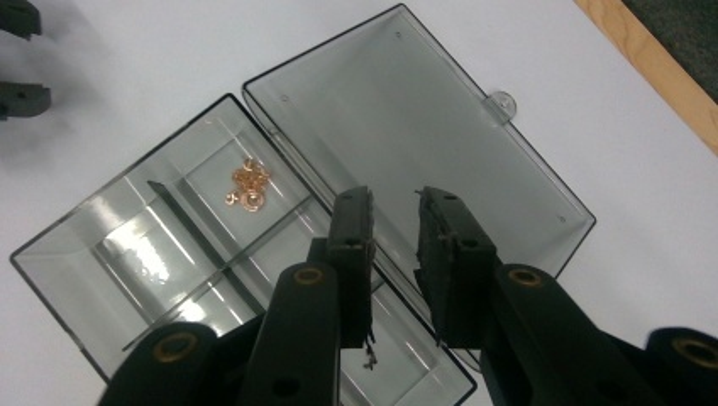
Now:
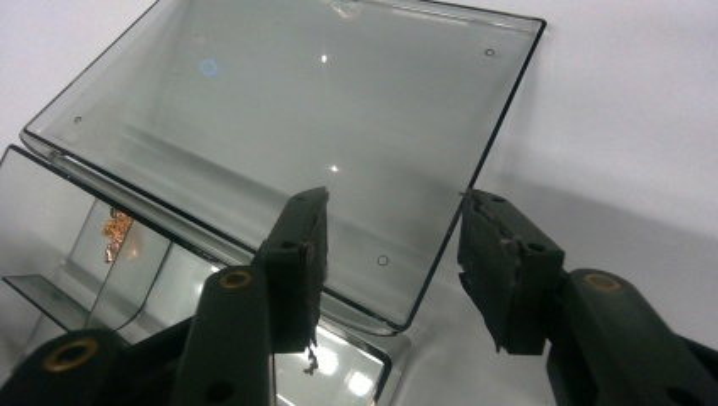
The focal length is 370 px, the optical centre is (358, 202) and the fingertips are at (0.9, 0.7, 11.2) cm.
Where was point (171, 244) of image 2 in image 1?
[290, 213]
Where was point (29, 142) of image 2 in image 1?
[249, 102]
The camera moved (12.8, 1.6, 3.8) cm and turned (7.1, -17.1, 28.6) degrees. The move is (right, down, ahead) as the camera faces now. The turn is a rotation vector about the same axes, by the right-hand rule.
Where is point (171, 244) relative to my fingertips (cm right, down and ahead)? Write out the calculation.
In image 1: (290, 213)
Lens distortion: small
With the camera's turn undone = (290, 213) rotated by (-7.1, 17.1, -28.6) degrees = (422, 262)
Shift in x = 422 - 171 = 251 px
Pixels from centre = 422 - 358 = 64 px
Depth = (focal length × move right - pixels from centre × move ahead) / shift = (370 × 12.8 - 64 × 3.8) / 251 = (4736 - 243.2) / 251 = 4492.8 / 251 = 17.9 cm
Right of the camera = (x - centre x) × depth / focal length = (171 - 358) × 17.9 / 370 = -9.0 cm
Down from the camera = (y - centre y) × depth / focal length = (244 - 202) × 17.9 / 370 = 2.0 cm
From the fingertips = (right, down, depth) - fingertips = (-9.0, 2.0, 17.9) - (0.9, 0.7, 11.2) = (-9.9, 1.3, 6.7) cm
Between the fingers? no
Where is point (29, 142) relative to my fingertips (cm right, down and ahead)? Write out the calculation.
In image 1: (249, 102)
Lens distortion: small
With the camera's turn undone = (249, 102) rotated by (-7.1, 17.1, -28.6) degrees = (338, 186)
Shift in x = 338 - 29 = 309 px
Pixels from centre = 338 - 358 = -20 px
Depth = (focal length × move right - pixels from centre × move ahead) / shift = (370 × 12.8 - (-20) × 3.8) / 309 = (4736 - (-76)) / 309 = 4812 / 309 = 15.6 cm
Right of the camera = (x - centre x) × depth / focal length = (29 - 358) × 15.6 / 370 = -13.9 cm
Down from the camera = (y - centre y) × depth / focal length = (142 - 202) × 15.6 / 370 = -2.5 cm
From the fingertips = (right, down, depth) - fingertips = (-13.9, -2.5, 15.6) - (0.9, 0.7, 11.2) = (-14.8, -3.2, 4.4) cm
Between the fingers? no
